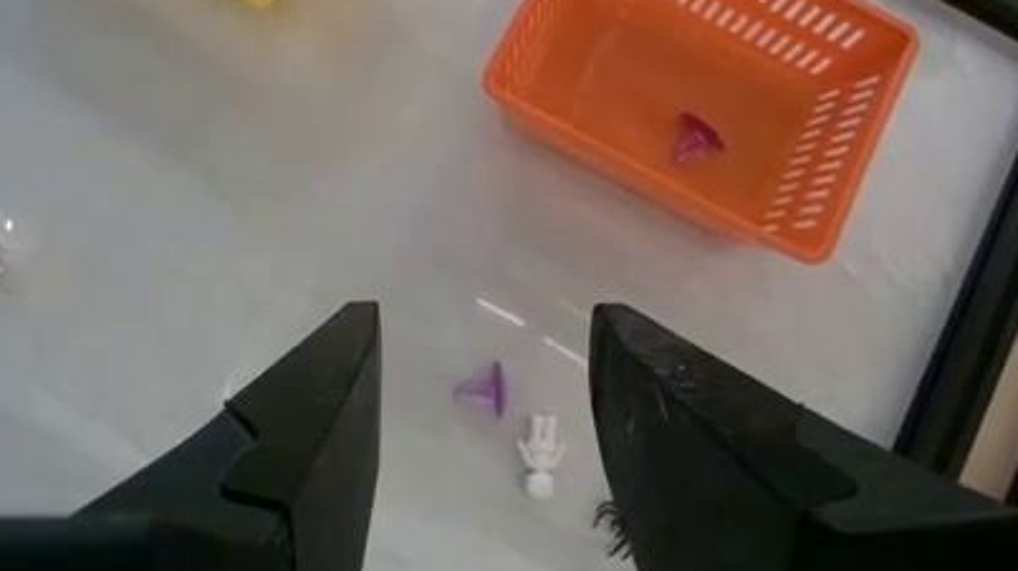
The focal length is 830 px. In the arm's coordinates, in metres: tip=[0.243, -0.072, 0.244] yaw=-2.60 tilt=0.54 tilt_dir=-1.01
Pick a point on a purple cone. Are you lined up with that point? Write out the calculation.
Purple cone: pixel (488, 382)
Going straight down, the gripper lands at: (456, 357)
Gap right in the picture ≈ 0.014 m
Gap up in the picture ≈ -0.010 m
Picture right, in the arm's axes = (cos(yaw), sin(yaw)) = (cos(-2.60), sin(-2.60)) = (-0.857, -0.516)
Picture up, in the arm's axes = (-sin(yaw), cos(yaw)) = (0.516, -0.857)
Move = gap right * picture right + gap up * picture up = 0.014 * (-0.857, -0.516) + (-0.010) * (0.516, -0.857) = (-0.017, 0.001) m
Target = tip + move = (0.243, -0.072) + (-0.017, 0.001) = (0.226, -0.071) m
Length of the move = sqrt((-0.017)^2 + 0.001^2) = 0.017 m
Lined up (within 0.02 m)? 0.017 < 0.02, so yes
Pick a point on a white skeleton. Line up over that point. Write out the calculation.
White skeleton: pixel (539, 448)
Going straight down, the gripper lands at: (456, 357)
Gap right in the picture ≈ 0.035 m
Gap up in the picture ≈ -0.039 m
Picture right, in the arm's axes = (cos(yaw), sin(yaw)) = (cos(-2.60), sin(-2.60)) = (-0.857, -0.516)
Picture up, in the arm's axes = (-sin(yaw), cos(yaw)) = (0.516, -0.857)
Move = gap right * picture right + gap up * picture up = 0.035 * (-0.857, -0.516) + (-0.039) * (0.516, -0.857) = (-0.050, 0.015) m
Target = tip + move = (0.243, -0.072) + (-0.050, 0.015) = (0.193, -0.057) m
Length of the move = sqrt((-0.050)^2 + 0.015^2) = 0.052 m
Lined up before moving (within 0.02 m)? 0.052 >= 0.02, so no
